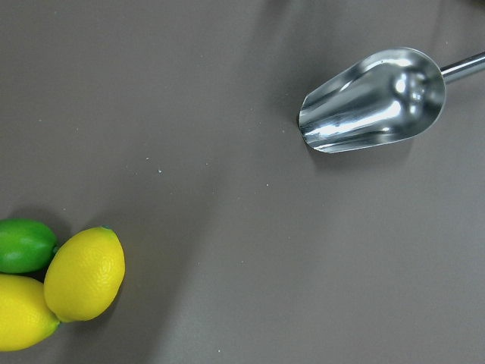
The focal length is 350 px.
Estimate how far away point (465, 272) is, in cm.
38.5
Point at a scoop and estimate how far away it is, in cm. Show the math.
Position in the image: (383, 101)
Edge pixels: (384, 50), (402, 140)
Size in pixels = sqrt((402 - 384)**2 + (140 - 50)**2) = 92 px
Real size ~ 9.7 cm
Depth = focal length * real size / size in pixels = 350 * 9.7 / 92 = 36.9 cm
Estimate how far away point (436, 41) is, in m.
0.41
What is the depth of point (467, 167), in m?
0.40
